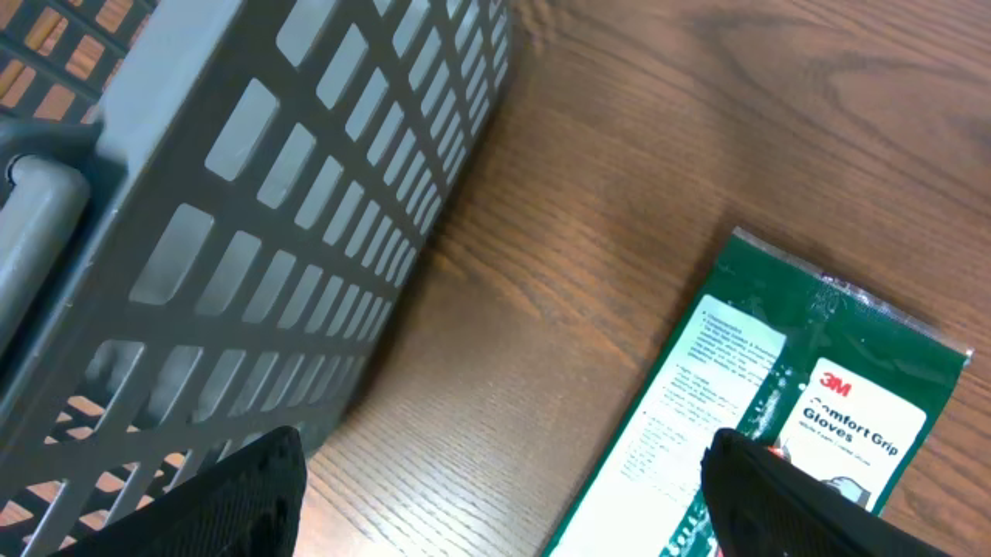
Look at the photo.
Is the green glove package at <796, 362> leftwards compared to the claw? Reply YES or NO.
NO
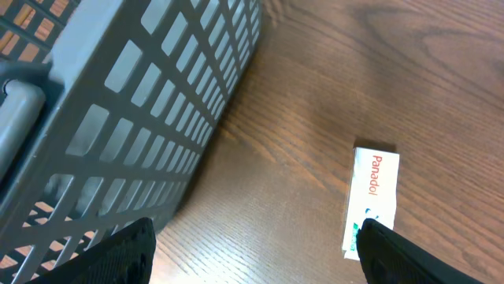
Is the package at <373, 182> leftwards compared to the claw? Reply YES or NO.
NO
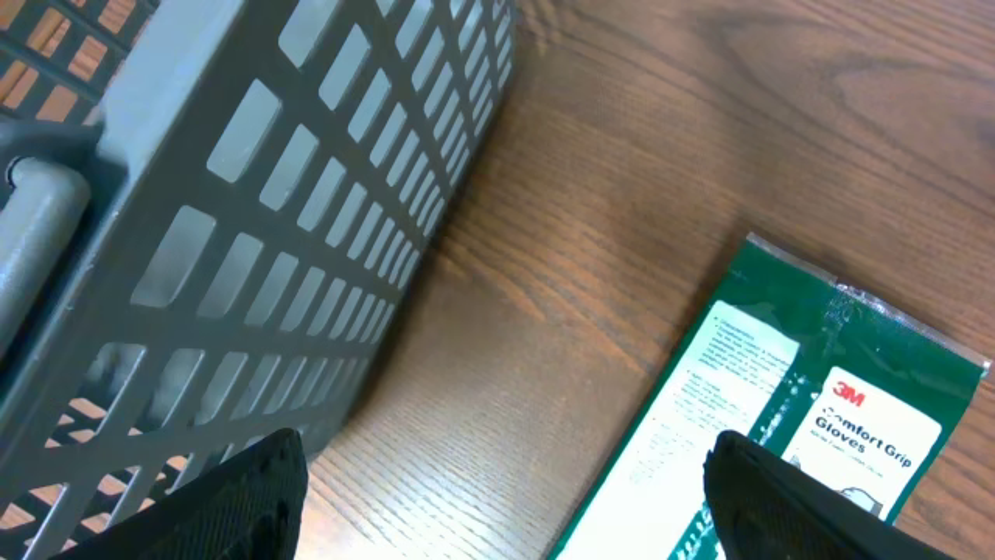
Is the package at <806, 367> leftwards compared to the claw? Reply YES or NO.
NO
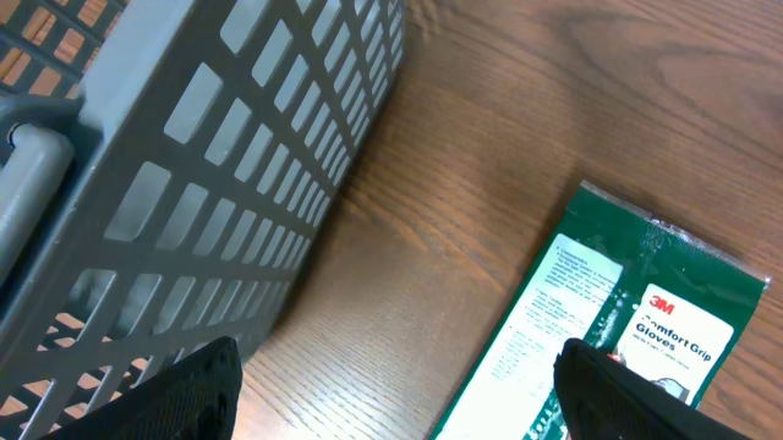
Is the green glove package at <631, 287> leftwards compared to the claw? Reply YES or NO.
NO
